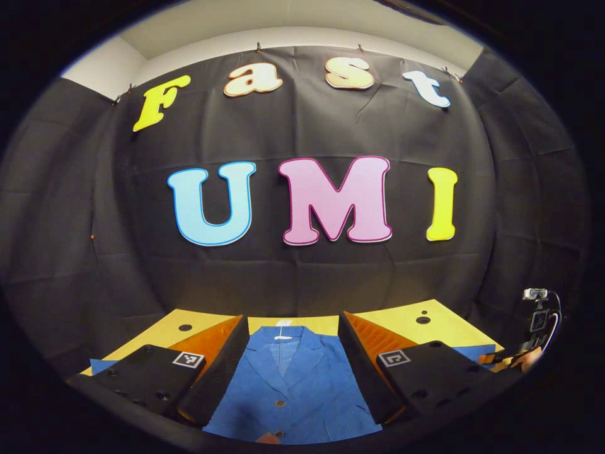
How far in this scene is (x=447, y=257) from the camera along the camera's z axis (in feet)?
2.072

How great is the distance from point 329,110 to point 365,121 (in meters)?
0.129

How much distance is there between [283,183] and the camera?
24.81 inches

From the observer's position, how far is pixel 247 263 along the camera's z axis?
2.264 ft

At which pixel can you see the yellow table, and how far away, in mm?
(431, 321), 539 mm

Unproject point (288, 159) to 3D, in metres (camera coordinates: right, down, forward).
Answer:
(-0.042, -0.249, 0.617)

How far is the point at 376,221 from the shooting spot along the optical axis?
2.047 feet

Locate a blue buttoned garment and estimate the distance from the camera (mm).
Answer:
[292,385], 356 mm

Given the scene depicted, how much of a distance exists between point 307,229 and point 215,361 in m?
0.584

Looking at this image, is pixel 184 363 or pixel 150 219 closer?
pixel 184 363

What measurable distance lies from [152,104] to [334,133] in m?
0.887

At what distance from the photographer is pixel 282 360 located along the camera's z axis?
0.470 m

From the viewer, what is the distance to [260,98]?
58.2cm

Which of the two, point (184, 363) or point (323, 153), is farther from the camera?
point (323, 153)

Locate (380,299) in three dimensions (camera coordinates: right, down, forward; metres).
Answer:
(0.302, 0.311, 0.688)

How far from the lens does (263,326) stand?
65.9cm

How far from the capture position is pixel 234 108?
23.24 inches

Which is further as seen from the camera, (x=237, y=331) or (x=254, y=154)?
(x=254, y=154)

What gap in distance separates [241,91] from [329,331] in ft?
3.511
